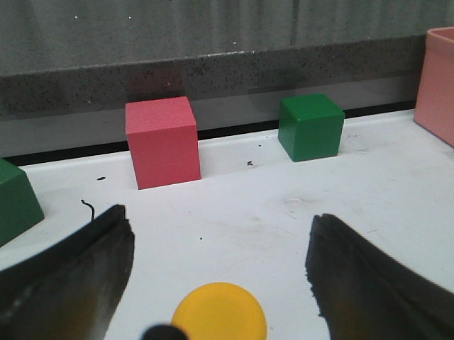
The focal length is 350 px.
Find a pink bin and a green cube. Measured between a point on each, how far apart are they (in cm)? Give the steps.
Pink bin: pixel (434, 111), depth ≈ 37.6 cm
Green cube: pixel (311, 120), depth ≈ 33.0 cm
Difference across the image ≈ 14.4 cm
Depth difference = 37.6 - 33.0 = 4.6 cm
Total distance = √(difference across the image² + depth difference²) = √(14.4² + 4.6²) = 15.1 cm
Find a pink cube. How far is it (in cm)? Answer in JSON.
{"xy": [161, 125], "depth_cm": 29.9}
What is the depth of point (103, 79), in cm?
33.4
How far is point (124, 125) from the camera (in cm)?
37.0
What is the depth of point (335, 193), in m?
0.31
